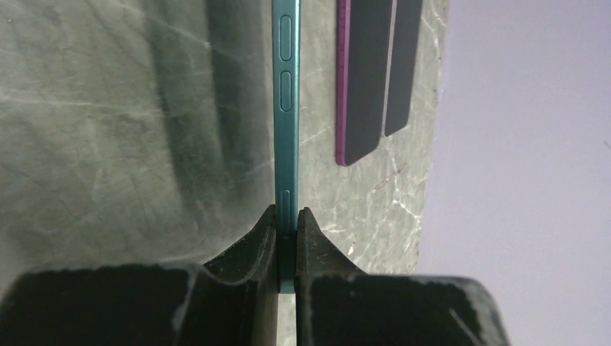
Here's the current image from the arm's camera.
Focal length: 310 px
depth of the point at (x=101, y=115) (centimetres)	11
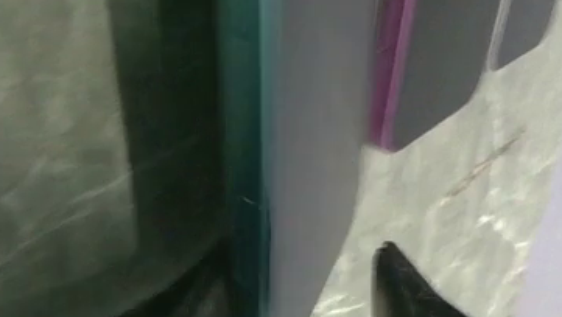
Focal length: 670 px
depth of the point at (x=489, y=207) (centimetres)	35
